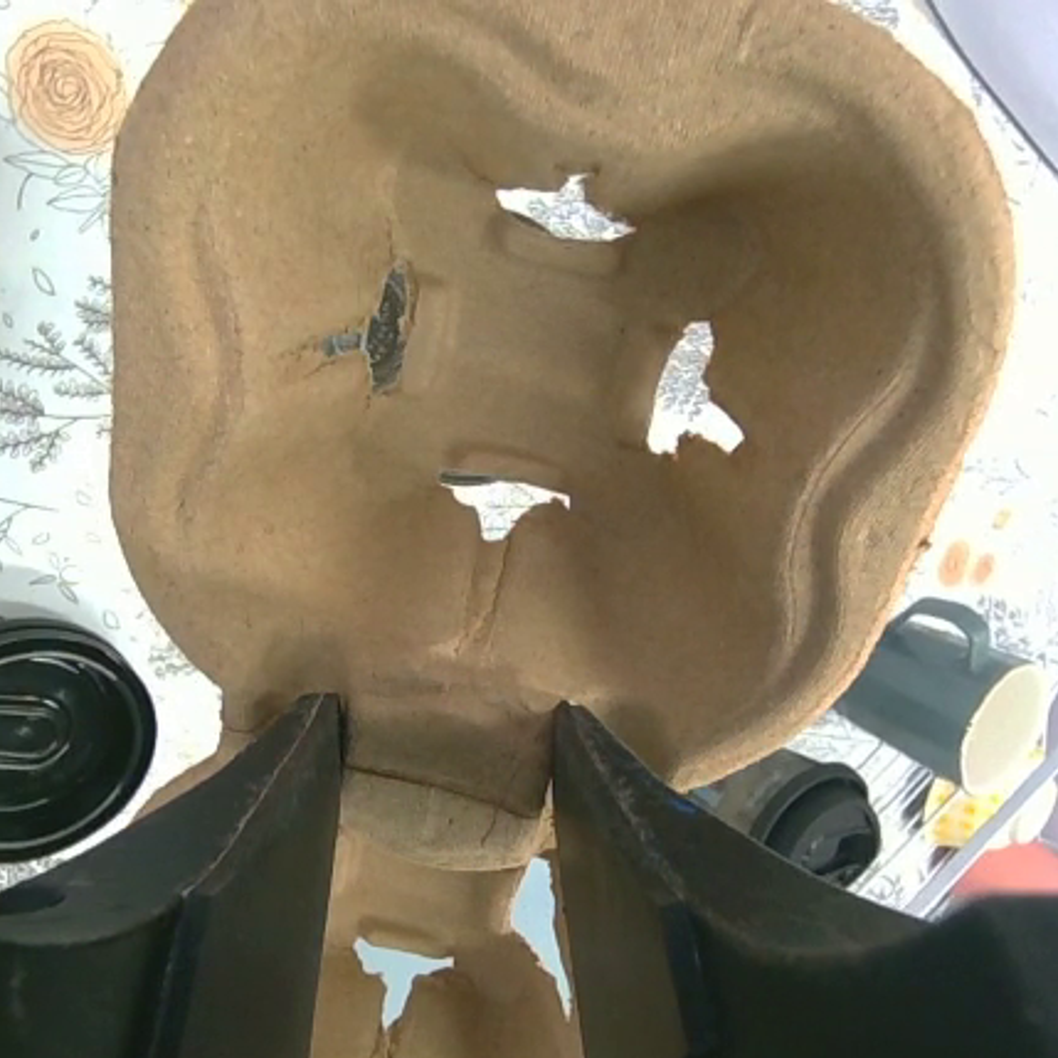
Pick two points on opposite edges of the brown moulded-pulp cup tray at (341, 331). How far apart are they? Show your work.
Physical size ≈ 10.3 cm
Edge pixels: (114, 434), (970, 434)
Size in pixels = 970 − 114 = 856 px
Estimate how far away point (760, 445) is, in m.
0.132
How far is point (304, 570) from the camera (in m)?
0.146
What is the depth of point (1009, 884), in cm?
75.6
